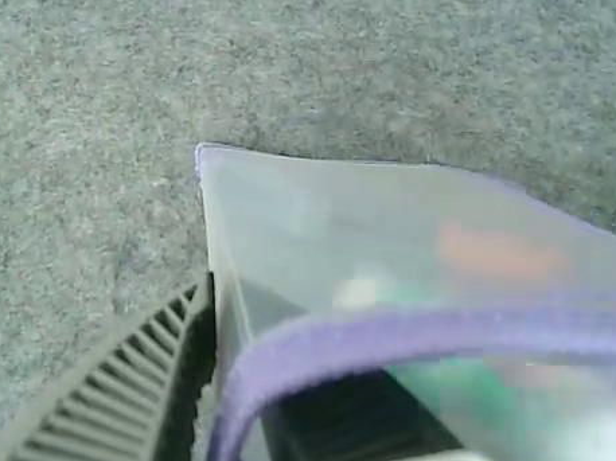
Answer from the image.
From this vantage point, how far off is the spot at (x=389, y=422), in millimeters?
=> 97 mm
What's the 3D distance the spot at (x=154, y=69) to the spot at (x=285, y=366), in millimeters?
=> 232 mm
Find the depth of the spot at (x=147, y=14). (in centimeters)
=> 30.4 cm
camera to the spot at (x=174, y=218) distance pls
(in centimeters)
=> 28.1 cm
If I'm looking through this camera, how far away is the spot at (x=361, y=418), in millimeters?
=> 98 mm
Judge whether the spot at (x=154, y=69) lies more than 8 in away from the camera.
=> yes
